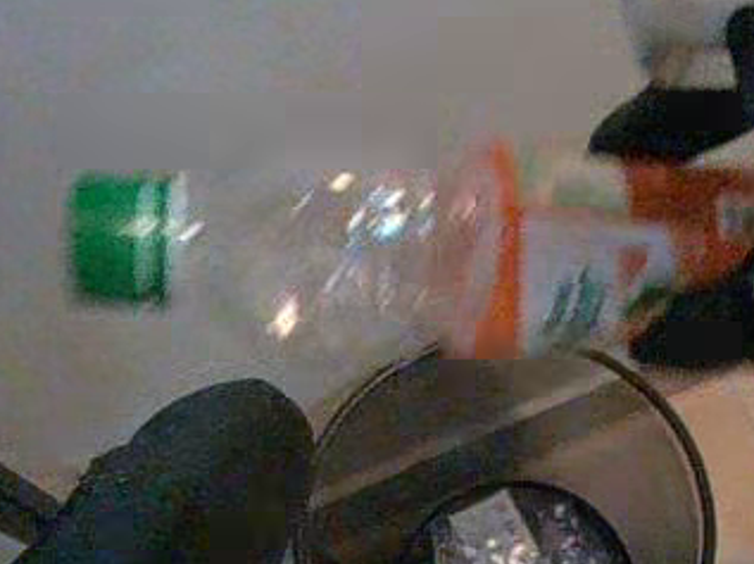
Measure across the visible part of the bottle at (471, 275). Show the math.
Physical span ≈ 3.9 cm
Endpoints: (463, 165), (478, 357)
Span in the image = √((478 - 463)² + (357 - 165)²) = 193 px
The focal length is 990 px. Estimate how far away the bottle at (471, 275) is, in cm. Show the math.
Distance from the camera = focal length × physical span / span in the image = 990 × 3.9 / 193 = 20.0 cm
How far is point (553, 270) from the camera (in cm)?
19.1
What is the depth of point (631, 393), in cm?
68.9
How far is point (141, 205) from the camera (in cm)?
19.4
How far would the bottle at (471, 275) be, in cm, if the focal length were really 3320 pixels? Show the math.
Distance from the camera = focal length × physical span / span in the image = 3320 × 3.9 / 193 = 67.1 cm
